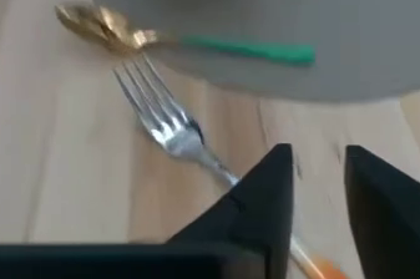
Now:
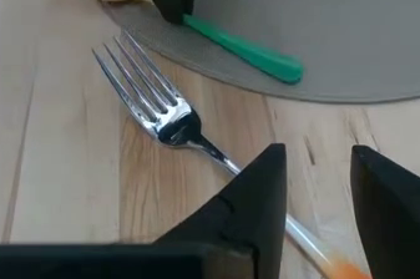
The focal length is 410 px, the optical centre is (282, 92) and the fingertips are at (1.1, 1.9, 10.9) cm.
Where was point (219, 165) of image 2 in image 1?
[218, 174]
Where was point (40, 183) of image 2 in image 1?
[60, 189]
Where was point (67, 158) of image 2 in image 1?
[85, 167]
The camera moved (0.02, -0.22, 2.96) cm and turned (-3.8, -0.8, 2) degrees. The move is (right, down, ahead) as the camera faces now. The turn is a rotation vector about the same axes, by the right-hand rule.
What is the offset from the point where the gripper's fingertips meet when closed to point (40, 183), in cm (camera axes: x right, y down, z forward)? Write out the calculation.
Same point in image 1: (60, 189)
Lens distortion: small
With the camera's turn undone = (60, 189) rotated by (3.8, 0.8, -2) degrees = (73, 167)
Shift in x = 73 - 40 = 33 px
Pixels from centre = 73 - 282 = -209 px
Depth = (focal length * move right - pixels from centre * move ahead) / shift = (410 * 0.02 - (-209) * 2.96) / 33 = (8.2 - (-618.64)) / 33 = 626.84 / 33 = 19.0 cm
Right of the camera = (x - centre x) * depth / focal length = (40 - 282) * 19.0 / 410 = -11.2 cm
Down from the camera = (y - centre y) * depth / focal length = (183 - 92) * 19.0 / 410 = 4.2 cm
Offset = (right, down, depth) - fingertips = (-11.2, 4.2, 19.0) - (1.1, 1.9, 10.9) = (-12.3, 2.3, 8.1) cm
Between the fingers? no
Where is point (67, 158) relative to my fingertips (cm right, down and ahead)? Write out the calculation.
Same point in image 1: (85, 167)
Lens distortion: small
With the camera's turn undone = (85, 167) rotated by (3.8, 0.8, -2) degrees = (96, 145)
Shift in x = 96 - 67 = 29 px
Pixels from centre = 96 - 282 = -186 px
Depth = (focal length * move right - pixels from centre * move ahead) / shift = (410 * 0.02 - (-186) * 2.96) / 29 = (8.2 - (-550.56)) / 29 = 558.76 / 29 = 19.3 cm
Right of the camera = (x - centre x) * depth / focal length = (67 - 282) * 19.3 / 410 = -10.1 cm
Down from the camera = (y - centre y) * depth / focal length = (158 - 92) * 19.3 / 410 = 3.1 cm
Offset = (right, down, depth) - fingertips = (-10.1, 3.1, 19.3) - (1.1, 1.9, 10.9) = (-11.2, 1.2, 8.4) cm
Between the fingers? no
